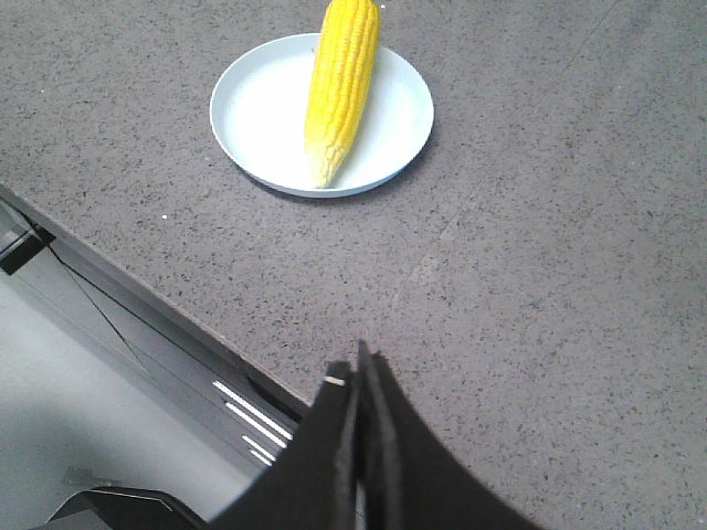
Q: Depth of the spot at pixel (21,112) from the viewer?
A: 46.3 cm
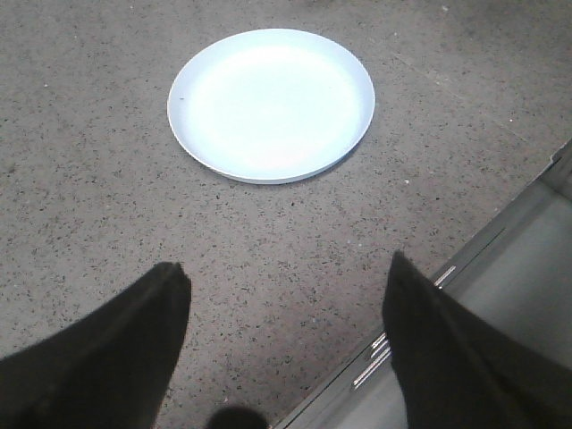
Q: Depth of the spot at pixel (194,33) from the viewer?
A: 47.8 cm
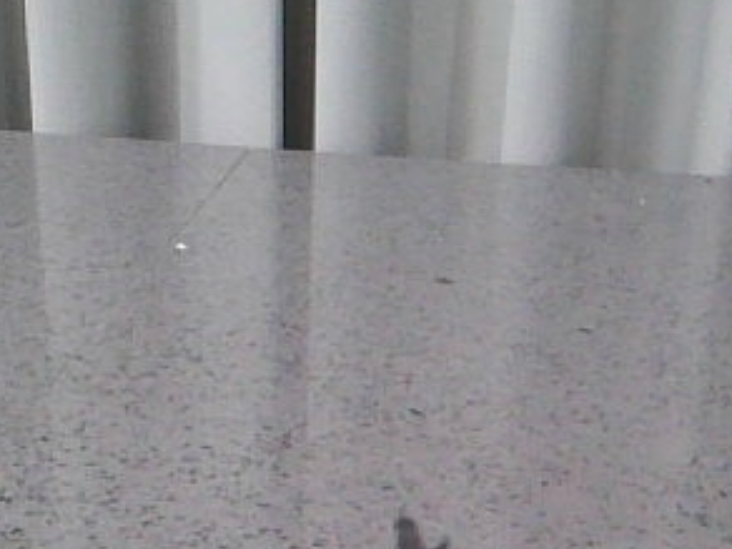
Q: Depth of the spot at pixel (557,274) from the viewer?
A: 53.8 cm
